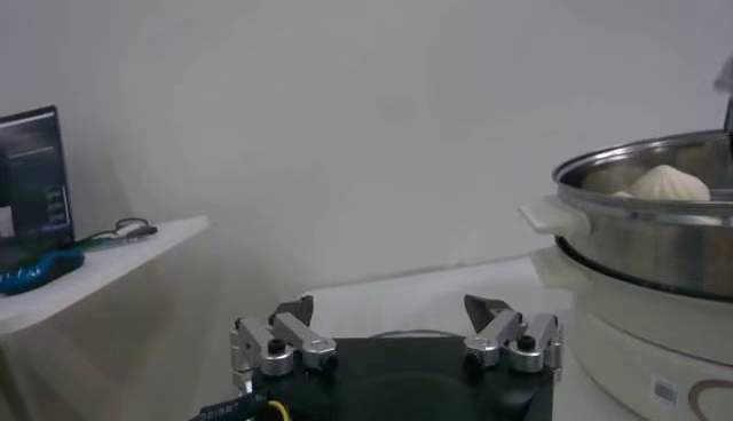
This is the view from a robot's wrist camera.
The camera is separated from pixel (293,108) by 69.9 cm.
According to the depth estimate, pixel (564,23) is 61.8 cm from the camera.
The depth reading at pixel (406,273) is 75.4 cm.
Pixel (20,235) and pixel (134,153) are 24.1 cm apart.
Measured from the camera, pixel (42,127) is 69.1 cm away.
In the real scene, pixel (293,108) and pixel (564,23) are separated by 48.6 cm, point to point.
